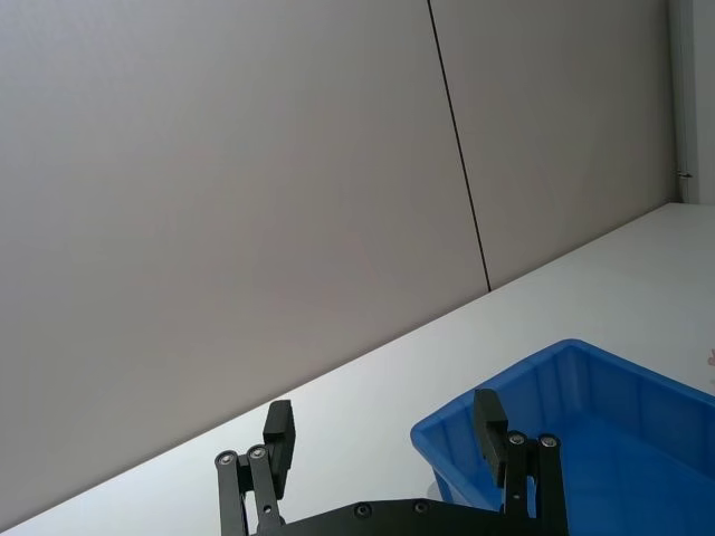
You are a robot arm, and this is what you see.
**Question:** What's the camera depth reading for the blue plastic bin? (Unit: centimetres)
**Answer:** 34.5

